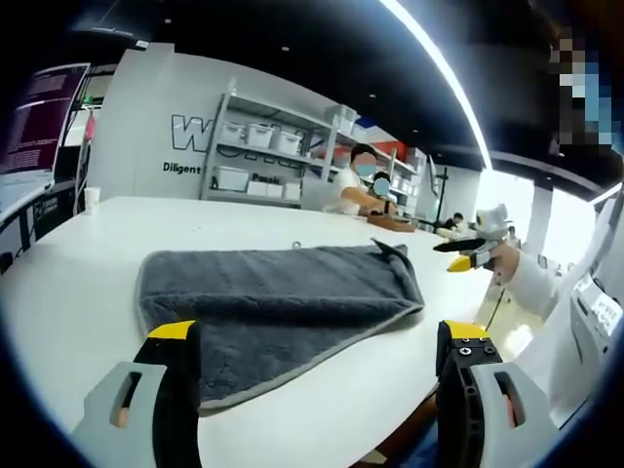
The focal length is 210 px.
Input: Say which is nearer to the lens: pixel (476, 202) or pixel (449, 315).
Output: pixel (449, 315)
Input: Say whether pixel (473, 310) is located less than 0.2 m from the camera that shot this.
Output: no
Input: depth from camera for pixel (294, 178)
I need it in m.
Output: ~3.3 m
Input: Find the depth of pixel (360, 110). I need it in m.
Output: ~3.5 m
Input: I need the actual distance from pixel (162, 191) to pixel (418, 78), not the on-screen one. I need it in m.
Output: ~3.9 m
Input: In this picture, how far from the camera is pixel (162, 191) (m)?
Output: ~2.1 m
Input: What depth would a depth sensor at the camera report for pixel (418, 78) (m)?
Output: ~2.1 m
